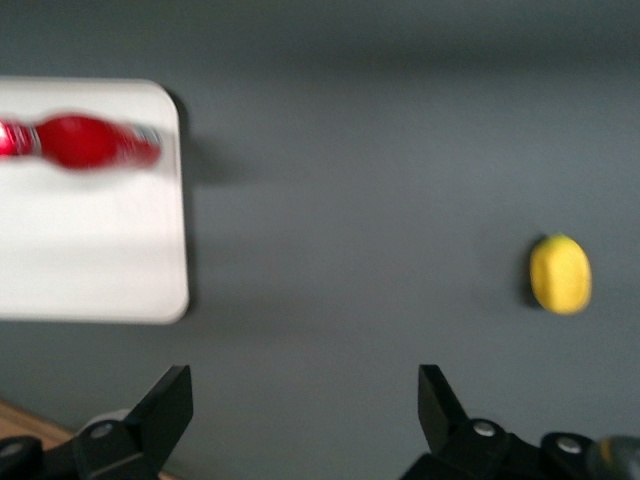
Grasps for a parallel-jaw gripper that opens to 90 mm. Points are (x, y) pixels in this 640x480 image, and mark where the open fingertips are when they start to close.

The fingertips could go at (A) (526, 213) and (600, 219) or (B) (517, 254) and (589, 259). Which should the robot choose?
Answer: B

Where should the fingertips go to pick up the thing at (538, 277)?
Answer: [[513, 277], [592, 265]]

